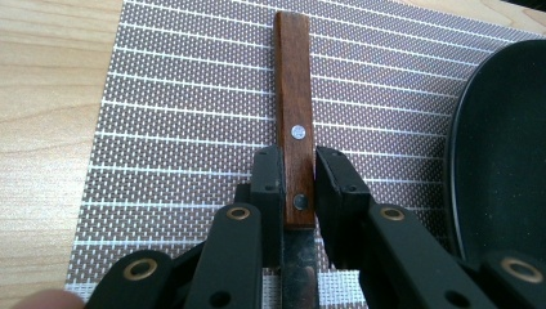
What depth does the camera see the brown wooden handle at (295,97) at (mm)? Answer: The brown wooden handle at (295,97) sits about 104mm away.
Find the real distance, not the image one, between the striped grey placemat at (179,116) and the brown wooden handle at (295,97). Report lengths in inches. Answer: About 1.9in apart.
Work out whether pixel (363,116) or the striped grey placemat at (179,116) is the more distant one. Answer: Pixel (363,116), I'd say.
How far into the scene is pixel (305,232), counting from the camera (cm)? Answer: 9.1cm from the camera.
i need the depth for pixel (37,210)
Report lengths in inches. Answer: Estimated at 3.6in.
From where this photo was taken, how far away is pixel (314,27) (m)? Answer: About 0.148m from the camera.
